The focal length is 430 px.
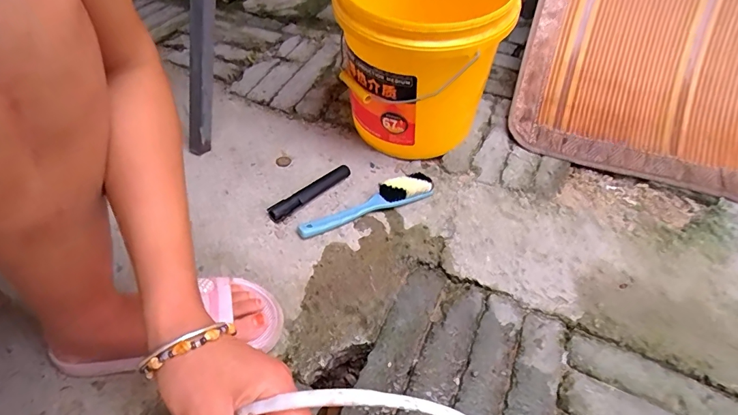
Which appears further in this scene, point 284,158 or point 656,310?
point 284,158

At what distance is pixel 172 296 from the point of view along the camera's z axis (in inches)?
11.00

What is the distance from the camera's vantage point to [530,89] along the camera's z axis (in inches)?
32.52

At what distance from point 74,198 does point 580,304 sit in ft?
1.874

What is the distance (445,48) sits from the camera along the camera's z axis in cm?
57.5

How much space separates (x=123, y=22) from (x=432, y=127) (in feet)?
2.069

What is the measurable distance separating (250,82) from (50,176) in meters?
0.679

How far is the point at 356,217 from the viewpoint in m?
0.646

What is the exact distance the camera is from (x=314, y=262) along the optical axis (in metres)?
0.586

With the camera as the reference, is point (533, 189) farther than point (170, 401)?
Yes

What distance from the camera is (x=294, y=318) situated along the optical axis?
0.517 m

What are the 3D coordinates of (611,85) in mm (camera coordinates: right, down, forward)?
(475, -239, 840)

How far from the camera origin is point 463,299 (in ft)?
1.861

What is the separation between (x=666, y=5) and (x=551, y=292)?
617 millimetres

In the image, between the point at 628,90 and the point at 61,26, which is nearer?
the point at 61,26

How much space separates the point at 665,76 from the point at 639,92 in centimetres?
5.5

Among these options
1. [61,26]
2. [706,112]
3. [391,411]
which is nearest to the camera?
[61,26]

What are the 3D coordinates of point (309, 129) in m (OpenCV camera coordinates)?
(-0.113, -0.149, 0.808)

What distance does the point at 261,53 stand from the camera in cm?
96.4

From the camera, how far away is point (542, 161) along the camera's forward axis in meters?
0.760

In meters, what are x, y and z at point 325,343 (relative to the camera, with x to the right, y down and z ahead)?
(-0.051, 0.160, 0.502)

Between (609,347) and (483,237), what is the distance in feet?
0.689

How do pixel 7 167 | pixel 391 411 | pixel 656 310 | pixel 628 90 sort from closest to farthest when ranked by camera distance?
1. pixel 7 167
2. pixel 391 411
3. pixel 656 310
4. pixel 628 90
